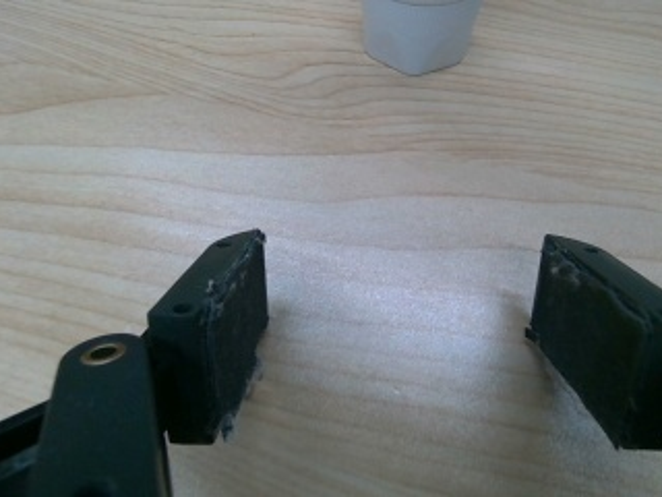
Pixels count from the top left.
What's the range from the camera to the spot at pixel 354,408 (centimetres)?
Roughly 9.8 cm.
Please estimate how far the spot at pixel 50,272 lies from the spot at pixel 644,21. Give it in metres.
Roughly 0.206 m in a straight line.
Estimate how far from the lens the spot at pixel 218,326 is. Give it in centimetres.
6.8 cm from the camera.
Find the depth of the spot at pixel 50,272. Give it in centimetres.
It's roughly 11.8 cm from the lens.
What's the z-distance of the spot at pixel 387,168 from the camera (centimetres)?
Close to 12.7 cm.
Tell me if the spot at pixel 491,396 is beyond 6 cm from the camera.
yep
